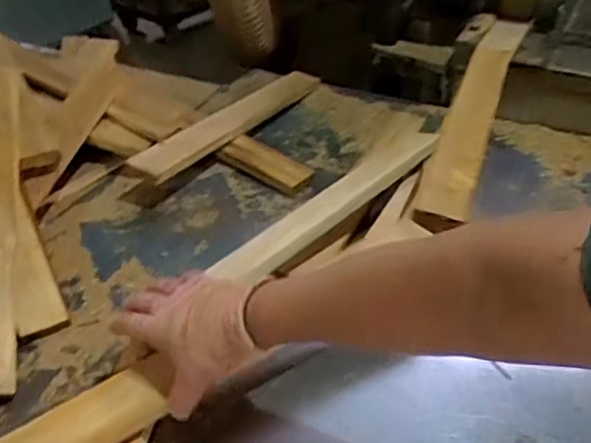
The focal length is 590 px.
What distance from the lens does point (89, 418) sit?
0.547m

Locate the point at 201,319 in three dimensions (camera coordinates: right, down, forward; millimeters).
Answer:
(-84, 88, 521)

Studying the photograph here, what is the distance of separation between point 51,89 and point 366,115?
0.620 m

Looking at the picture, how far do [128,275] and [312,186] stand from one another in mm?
340

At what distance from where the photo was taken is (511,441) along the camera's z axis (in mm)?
604

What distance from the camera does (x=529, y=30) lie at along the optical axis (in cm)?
126.7

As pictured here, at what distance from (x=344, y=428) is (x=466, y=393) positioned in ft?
0.477

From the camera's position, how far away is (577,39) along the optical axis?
4.053ft

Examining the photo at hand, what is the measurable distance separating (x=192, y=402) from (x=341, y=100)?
0.870 m

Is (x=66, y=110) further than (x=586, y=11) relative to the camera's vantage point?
No

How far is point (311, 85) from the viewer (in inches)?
51.42

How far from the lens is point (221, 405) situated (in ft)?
1.976

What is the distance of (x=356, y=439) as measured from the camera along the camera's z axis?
592 mm

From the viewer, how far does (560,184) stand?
1007 millimetres

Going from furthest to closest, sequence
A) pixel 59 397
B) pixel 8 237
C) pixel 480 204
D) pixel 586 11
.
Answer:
1. pixel 586 11
2. pixel 480 204
3. pixel 8 237
4. pixel 59 397

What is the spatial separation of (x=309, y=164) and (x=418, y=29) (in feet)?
2.308

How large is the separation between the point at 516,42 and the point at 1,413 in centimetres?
114.8

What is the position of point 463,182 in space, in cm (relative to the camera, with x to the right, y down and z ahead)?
(21.7, -5.0, 77.4)

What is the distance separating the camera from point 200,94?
50.23 inches

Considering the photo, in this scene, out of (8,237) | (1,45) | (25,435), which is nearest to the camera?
(25,435)

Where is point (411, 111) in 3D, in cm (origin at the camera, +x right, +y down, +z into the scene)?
(22.9, -21.8, 119.4)

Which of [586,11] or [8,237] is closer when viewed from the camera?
[8,237]

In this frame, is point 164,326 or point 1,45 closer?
point 164,326
